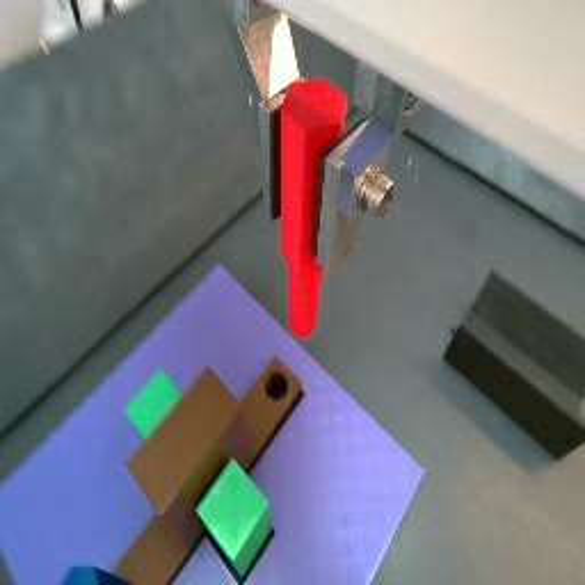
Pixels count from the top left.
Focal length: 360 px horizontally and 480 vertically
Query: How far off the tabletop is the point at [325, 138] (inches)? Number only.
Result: 10
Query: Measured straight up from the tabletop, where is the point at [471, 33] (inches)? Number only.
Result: 12
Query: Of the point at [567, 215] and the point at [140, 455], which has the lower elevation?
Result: point at [567, 215]
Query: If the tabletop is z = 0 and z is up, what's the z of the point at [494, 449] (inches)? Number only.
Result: 0
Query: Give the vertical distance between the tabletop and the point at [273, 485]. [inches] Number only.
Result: 2
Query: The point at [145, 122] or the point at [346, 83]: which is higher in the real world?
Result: point at [145, 122]
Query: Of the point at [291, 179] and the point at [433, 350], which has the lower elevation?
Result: point at [433, 350]
